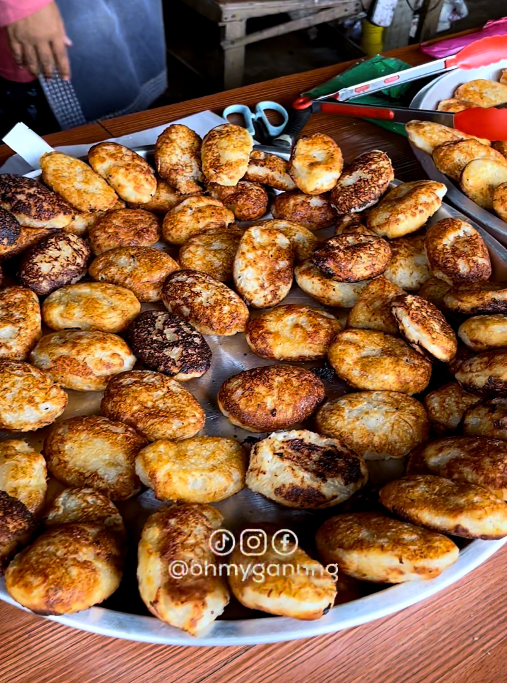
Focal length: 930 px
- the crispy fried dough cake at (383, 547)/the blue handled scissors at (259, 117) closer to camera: The crispy fried dough cake.
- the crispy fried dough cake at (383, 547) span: 3.5 inches.
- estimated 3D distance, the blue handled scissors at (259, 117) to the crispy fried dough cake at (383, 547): 21.9 inches.
